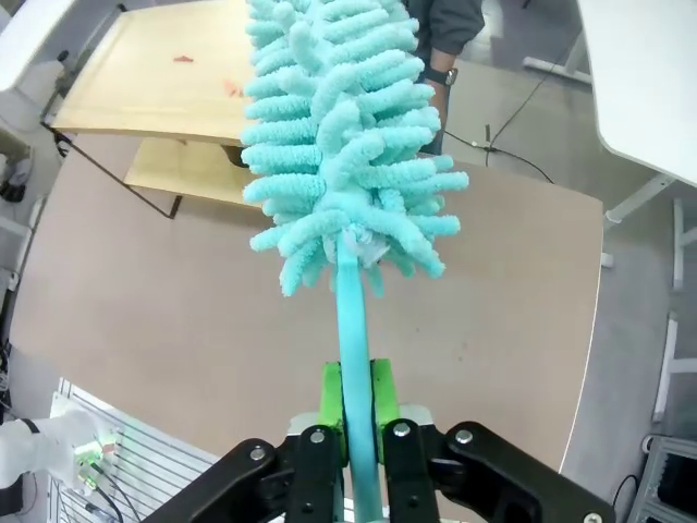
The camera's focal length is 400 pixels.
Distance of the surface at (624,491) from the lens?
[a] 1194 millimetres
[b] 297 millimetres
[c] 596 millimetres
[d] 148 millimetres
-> a
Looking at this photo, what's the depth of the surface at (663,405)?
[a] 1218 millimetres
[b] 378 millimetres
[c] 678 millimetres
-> a
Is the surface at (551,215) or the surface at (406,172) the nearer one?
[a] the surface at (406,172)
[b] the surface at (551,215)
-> a
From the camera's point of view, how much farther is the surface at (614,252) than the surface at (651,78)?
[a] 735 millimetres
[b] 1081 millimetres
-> a
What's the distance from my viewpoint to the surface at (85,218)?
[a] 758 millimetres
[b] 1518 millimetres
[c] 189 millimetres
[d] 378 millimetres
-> a
